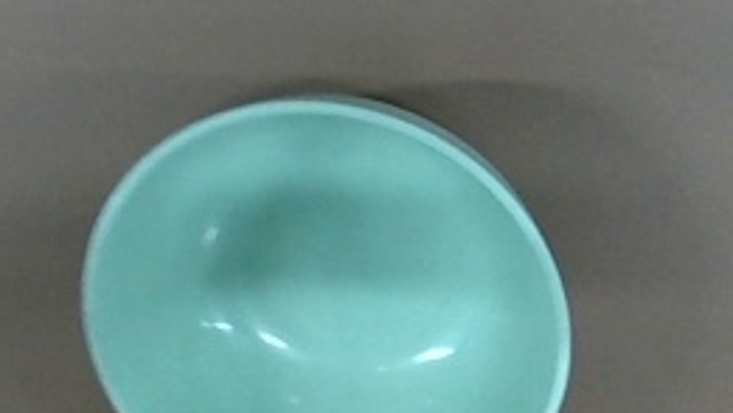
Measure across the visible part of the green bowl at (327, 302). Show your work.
True size ~ 13.5 cm
Edges: (85, 318), (568, 318)
Apparent size = 568 - 85 = 483 px
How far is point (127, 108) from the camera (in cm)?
34.1
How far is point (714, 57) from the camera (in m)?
0.306
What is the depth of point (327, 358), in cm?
35.0
